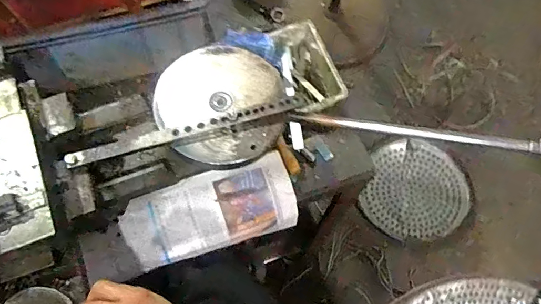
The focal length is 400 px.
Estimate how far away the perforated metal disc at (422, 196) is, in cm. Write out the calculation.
Endpoints: (358, 198), (472, 198)
Actual size ≈ 40.7 cm
Size in the image = 472 - 358 = 114 px
Distance = focal length * actual size / size in the image = 400 * 40.7 / 114 = 142.8 cm
